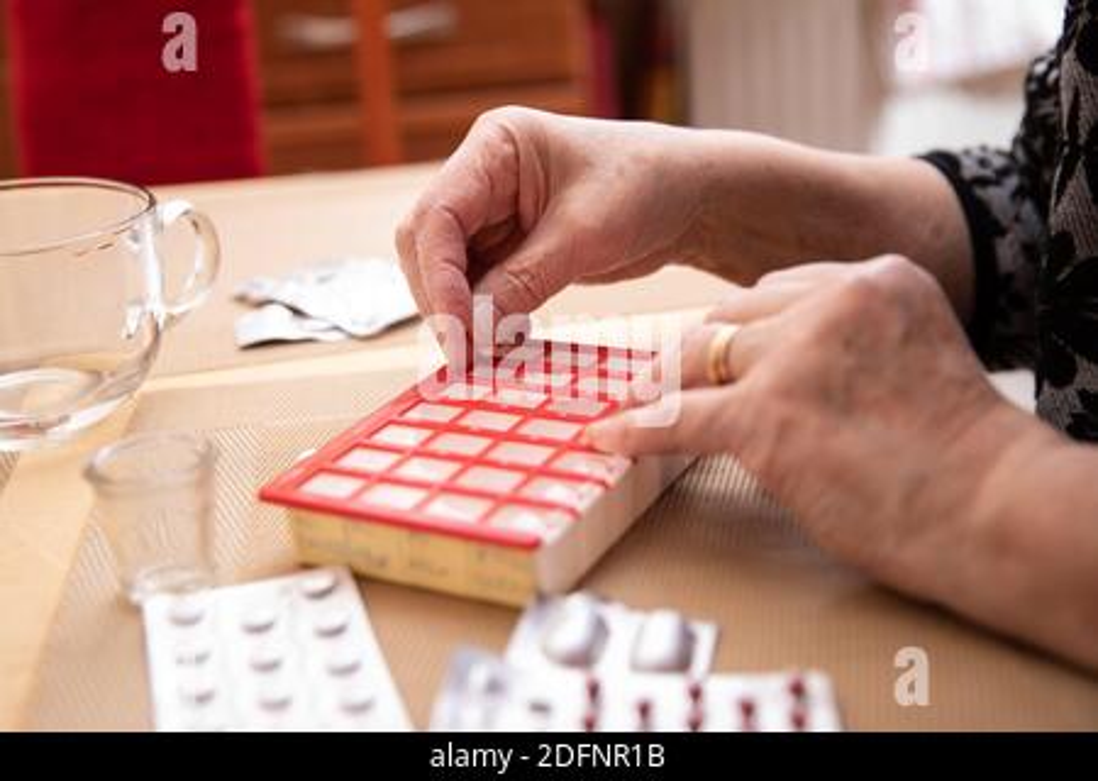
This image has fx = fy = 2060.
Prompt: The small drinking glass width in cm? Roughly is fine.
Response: About 4 centimetres.

